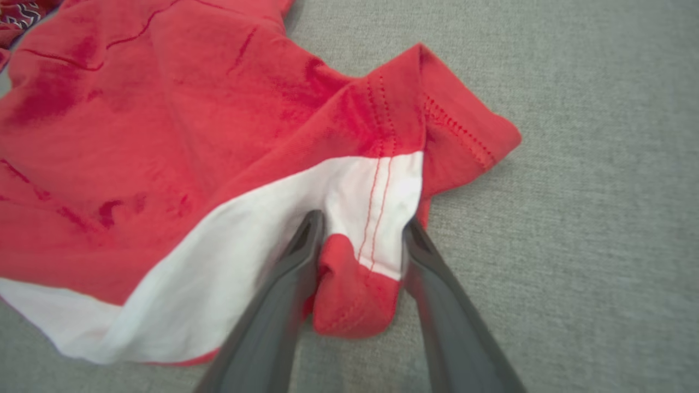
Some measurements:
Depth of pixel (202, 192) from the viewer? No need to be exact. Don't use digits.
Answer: eleven centimetres
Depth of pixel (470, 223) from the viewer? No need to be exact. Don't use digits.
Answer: eleven centimetres
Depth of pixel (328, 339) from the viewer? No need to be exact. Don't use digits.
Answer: ten centimetres
